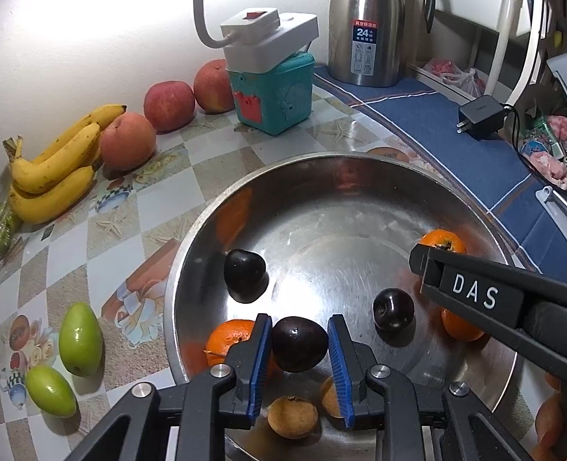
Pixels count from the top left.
From where the picture was taken, point column 76, row 247 is about 21.1 centimeters away.
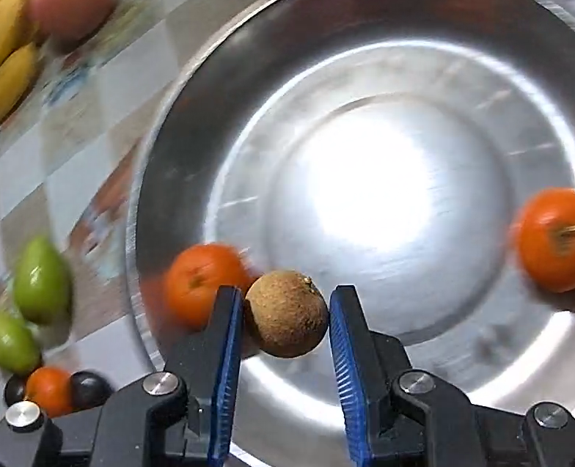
From where the picture was taken, point column 477, row 135 is about 17.9 centimeters away.
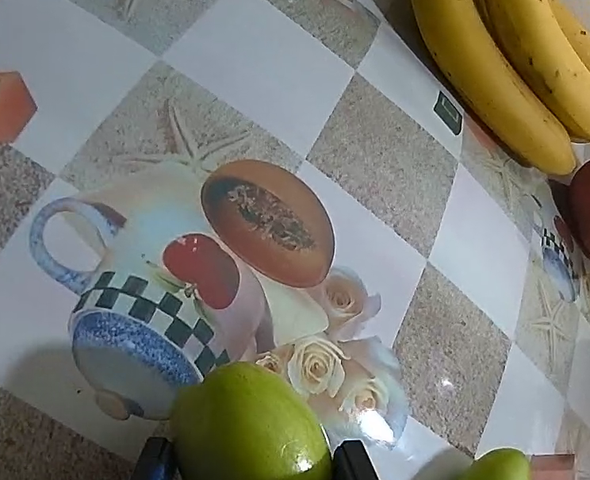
From where the picture was taken, point column 301, row 114 is about 18.9 centimeters away.
